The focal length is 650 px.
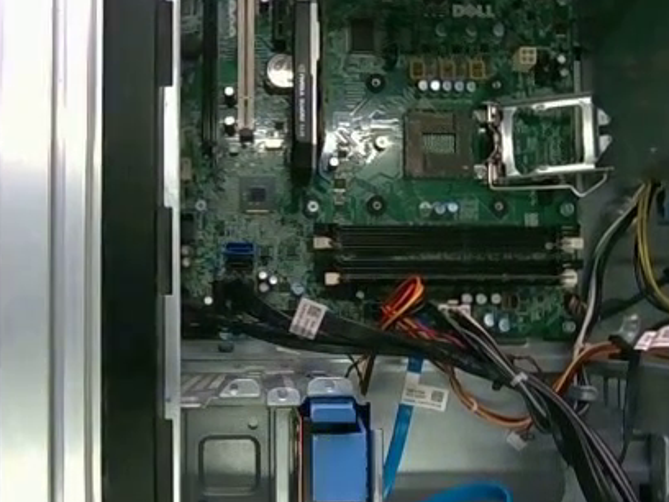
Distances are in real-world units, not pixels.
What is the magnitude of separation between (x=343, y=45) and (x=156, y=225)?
0.721 feet

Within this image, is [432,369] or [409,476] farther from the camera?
[409,476]

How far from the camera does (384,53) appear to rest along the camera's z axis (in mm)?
407

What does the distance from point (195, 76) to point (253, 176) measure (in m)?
0.069

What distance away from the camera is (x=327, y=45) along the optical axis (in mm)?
405

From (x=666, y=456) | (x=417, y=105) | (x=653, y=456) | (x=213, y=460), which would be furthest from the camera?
(x=417, y=105)

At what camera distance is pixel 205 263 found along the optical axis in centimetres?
38.0

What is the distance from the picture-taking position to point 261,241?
0.386 m

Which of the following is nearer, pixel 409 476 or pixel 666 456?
pixel 666 456

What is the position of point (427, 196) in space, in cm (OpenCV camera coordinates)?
(5.5, -3.3, 40.0)

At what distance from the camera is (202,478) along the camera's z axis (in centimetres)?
37.9

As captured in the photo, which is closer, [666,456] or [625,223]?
[666,456]

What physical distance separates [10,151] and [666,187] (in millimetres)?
406

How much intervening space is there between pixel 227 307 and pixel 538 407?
0.168 metres

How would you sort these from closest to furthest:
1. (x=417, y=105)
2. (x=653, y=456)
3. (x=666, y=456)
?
(x=666, y=456)
(x=653, y=456)
(x=417, y=105)

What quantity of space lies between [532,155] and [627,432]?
6.83 inches

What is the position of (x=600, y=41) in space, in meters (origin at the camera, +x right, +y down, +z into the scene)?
(0.158, -0.124, 0.404)

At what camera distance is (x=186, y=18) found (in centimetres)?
39.3

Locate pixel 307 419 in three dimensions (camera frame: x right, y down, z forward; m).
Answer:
(-0.010, 0.065, 0.247)

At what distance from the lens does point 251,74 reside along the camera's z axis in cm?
38.2

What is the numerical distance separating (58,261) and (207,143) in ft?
0.382

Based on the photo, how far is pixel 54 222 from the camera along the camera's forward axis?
391 millimetres

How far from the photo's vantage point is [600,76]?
15.79 inches
